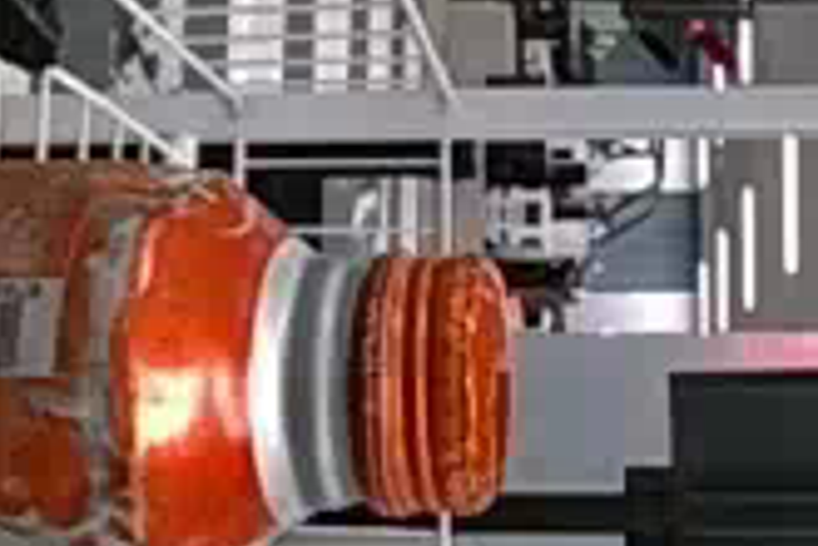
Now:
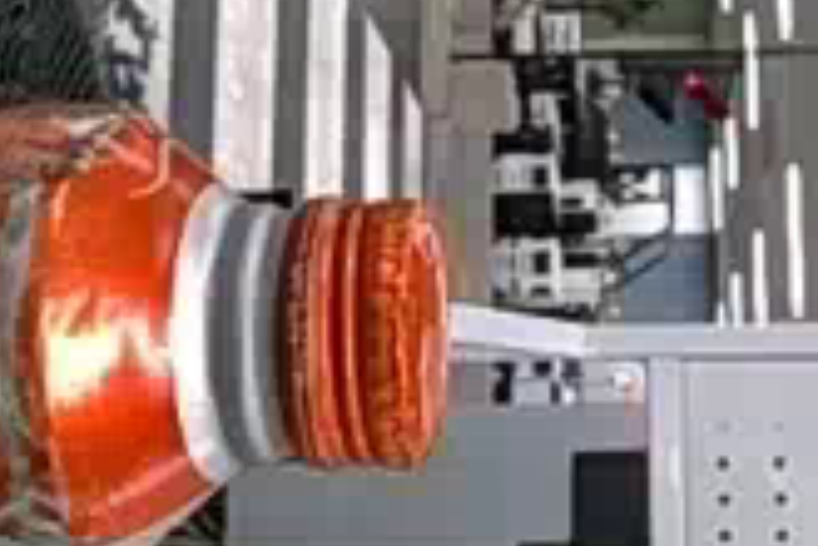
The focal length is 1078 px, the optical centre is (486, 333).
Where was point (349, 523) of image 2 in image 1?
hidden
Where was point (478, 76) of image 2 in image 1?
[477, 16]
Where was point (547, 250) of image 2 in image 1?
[538, 201]
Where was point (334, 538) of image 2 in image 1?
hidden
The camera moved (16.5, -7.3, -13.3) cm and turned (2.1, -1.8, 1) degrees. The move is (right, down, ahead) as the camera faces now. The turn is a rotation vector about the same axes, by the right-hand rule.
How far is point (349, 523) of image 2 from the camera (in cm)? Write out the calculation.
Match in image 1: hidden, so can't triangulate
Estimated depth ≈ 207.4 cm
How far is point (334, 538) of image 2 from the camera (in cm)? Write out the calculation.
Match in image 1: hidden, so can't triangulate
Estimated depth ≈ 207.8 cm
